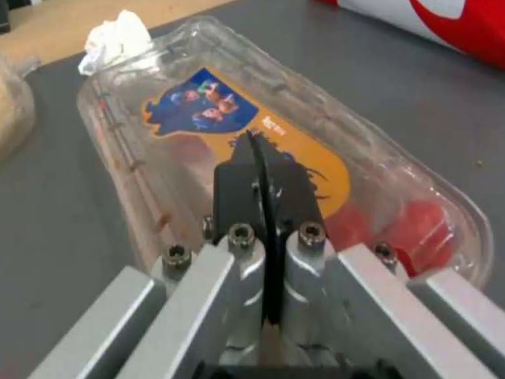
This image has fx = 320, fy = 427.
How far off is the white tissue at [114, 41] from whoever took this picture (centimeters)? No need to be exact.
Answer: Approximately 27 centimeters
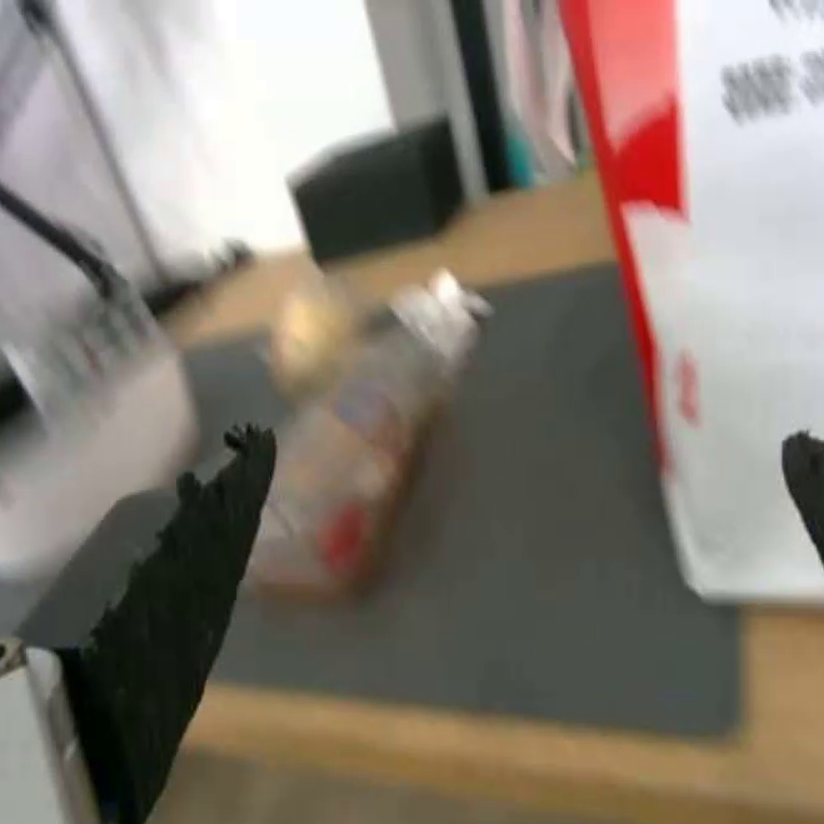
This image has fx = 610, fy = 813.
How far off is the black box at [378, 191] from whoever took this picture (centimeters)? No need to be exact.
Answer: Approximately 79 centimeters
